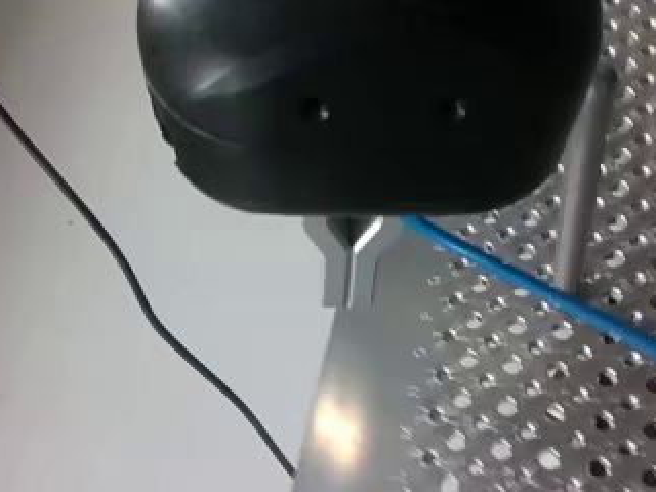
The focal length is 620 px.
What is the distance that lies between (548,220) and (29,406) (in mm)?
959

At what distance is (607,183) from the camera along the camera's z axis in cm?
32.7

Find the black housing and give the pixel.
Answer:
(372, 101)

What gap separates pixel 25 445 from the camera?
98.0 centimetres

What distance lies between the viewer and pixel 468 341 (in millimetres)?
308

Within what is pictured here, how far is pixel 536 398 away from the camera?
28.8 centimetres

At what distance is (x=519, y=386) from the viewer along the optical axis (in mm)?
292

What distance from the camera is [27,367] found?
1.047 meters

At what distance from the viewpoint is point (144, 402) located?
0.943 meters

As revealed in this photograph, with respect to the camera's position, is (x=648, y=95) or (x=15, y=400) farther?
(x=15, y=400)

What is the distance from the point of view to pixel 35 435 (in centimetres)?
98.5

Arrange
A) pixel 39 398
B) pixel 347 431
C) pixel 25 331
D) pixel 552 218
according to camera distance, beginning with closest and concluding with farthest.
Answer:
1. pixel 347 431
2. pixel 552 218
3. pixel 39 398
4. pixel 25 331

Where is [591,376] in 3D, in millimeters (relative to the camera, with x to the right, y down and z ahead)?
(118, 59, 286)

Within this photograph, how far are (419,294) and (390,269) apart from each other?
0.86 inches

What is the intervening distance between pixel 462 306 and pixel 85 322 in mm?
887

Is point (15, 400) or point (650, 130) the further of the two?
point (15, 400)

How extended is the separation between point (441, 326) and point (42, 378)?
0.914 metres

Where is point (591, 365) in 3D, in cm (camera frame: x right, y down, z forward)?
(11.9, 5.5, 28.8)
